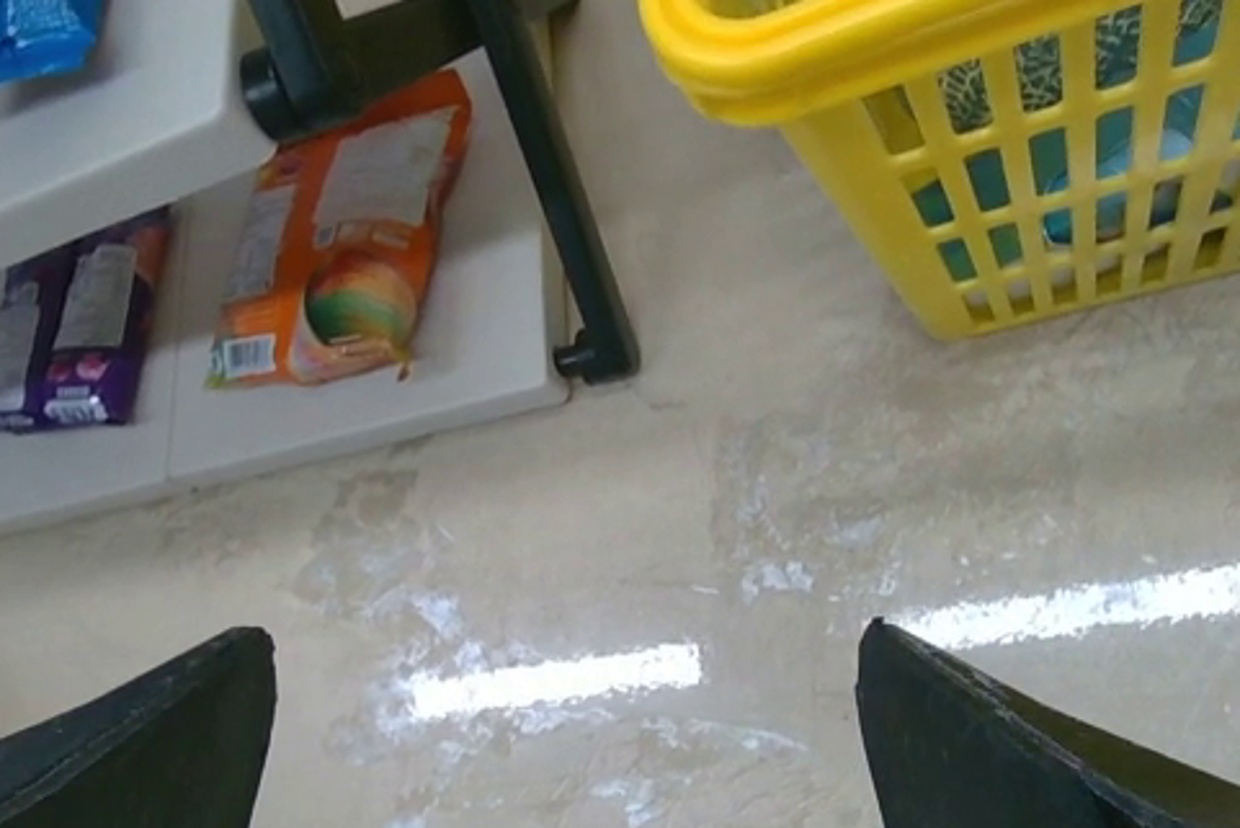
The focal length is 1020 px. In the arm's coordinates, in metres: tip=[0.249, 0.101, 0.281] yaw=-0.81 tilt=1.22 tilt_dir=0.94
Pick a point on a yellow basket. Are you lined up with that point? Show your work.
Yellow basket: pixel (1073, 202)
Spot straight below the gripper: (890, 766)
Gap right in the image: about 0.085 m
Gap up in the image: about 0.144 m
Image right, in the arm's axes = (cos(yaw), sin(yaw)) = (cos(-0.81), sin(-0.81)) = (0.689, -0.724)
Image up, in the arm's axes = (-sin(yaw), cos(yaw)) = (0.724, 0.689)
Move = gap right * image right + gap up * image up = 0.085 * (0.689, -0.724) + 0.144 * (0.724, 0.689) = (0.163, 0.038) m
New position = tip + move = (0.249, 0.101) + (0.163, 0.038) = (0.412, 0.139) m
Distance to move = sqrt(0.163^2 + 0.038^2) = 0.167 m
Lined up (within 0.02 m)? 0.167 >= 0.02, so no
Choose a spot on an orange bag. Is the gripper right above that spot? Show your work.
Orange bag: pixel (333, 264)
Spot straight below the gripper: (890, 766)
Gap right in the image: about -0.214 m
Gap up in the image: about 0.228 m
Image right, in the arm's axes = (cos(yaw), sin(yaw)) = (cos(-0.81), sin(-0.81)) = (0.689, -0.724)
Image up, in the arm's axes = (-sin(yaw), cos(yaw)) = (0.724, 0.689)
Move = gap right * image right + gap up * image up = -0.214 * (0.689, -0.724) + 0.228 * (0.724, 0.689) = (0.018, 0.312) m
New position = tip + move = (0.249, 0.101) + (0.018, 0.312) = (0.267, 0.413) m
Distance to move = sqrt(0.018^2 + 0.312^2) = 0.313 m
Lined up (within 0.02 m)? 0.313 >= 0.02, so no
